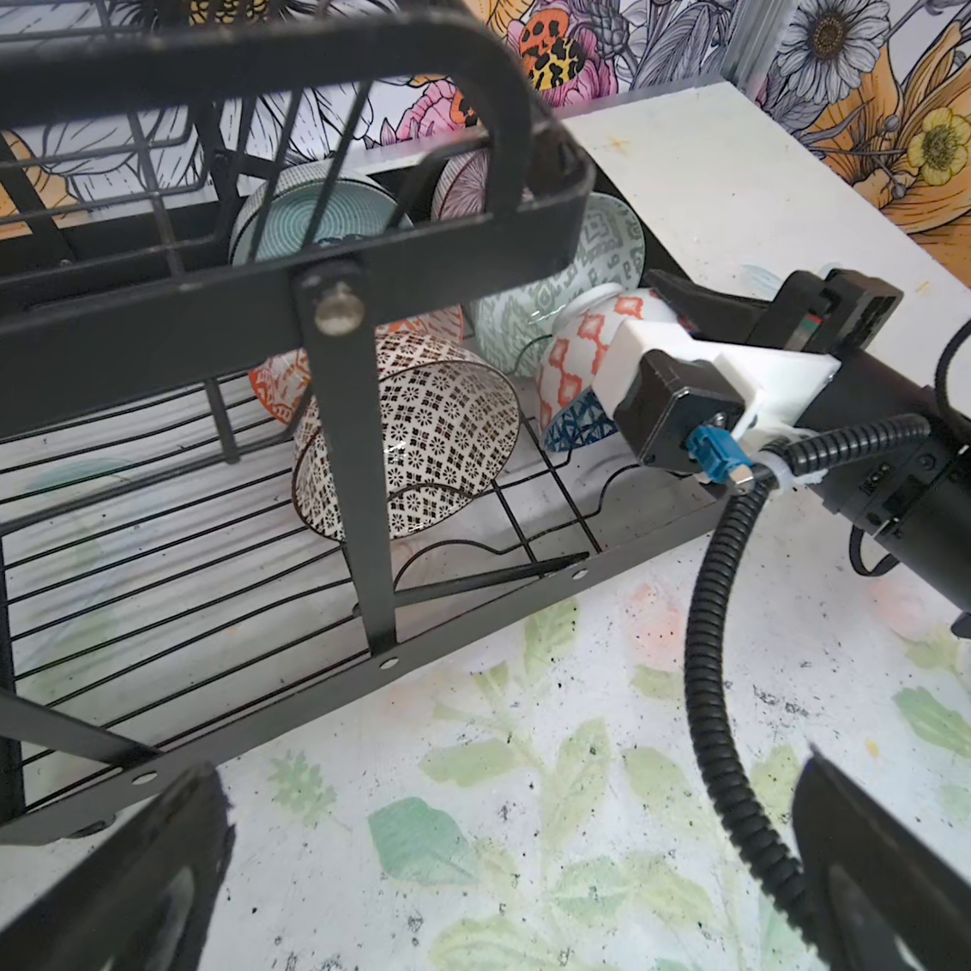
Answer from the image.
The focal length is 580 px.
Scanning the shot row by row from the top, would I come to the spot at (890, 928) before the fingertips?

No.

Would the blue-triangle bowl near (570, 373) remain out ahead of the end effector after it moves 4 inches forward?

Yes.

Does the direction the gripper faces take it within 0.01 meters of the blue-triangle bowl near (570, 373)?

No.

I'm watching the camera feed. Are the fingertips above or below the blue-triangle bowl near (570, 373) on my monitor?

Below.

